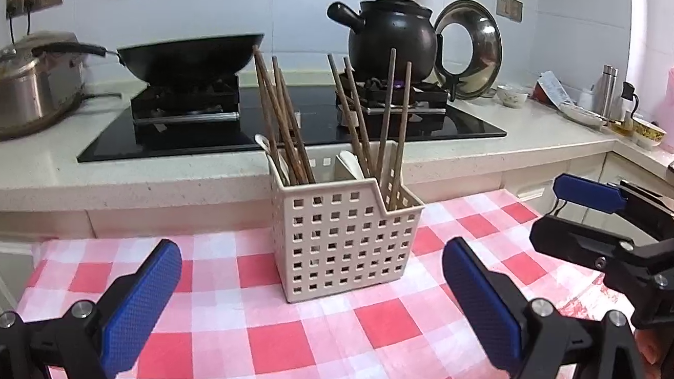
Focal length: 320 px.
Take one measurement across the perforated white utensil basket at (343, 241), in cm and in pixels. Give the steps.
Actual size ≈ 16.2 cm
Opposite edges: (331, 146), (361, 287)
Apparent size = √((361 − 331)² + (287 − 146)²) = 144 px
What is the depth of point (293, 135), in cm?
30.7
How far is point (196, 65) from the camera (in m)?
0.512
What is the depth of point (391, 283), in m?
0.345
